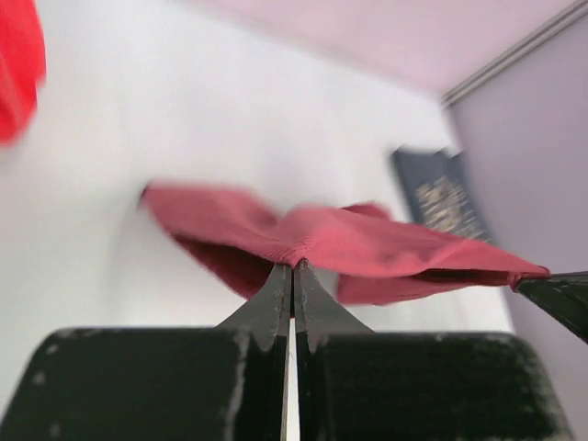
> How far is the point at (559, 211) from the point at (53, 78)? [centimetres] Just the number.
95
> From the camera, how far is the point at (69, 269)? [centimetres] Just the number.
38
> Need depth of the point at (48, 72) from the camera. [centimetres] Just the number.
43
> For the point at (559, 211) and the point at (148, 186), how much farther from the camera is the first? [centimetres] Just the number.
32
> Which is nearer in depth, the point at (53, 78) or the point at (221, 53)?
point at (53, 78)
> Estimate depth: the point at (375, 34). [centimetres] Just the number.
74
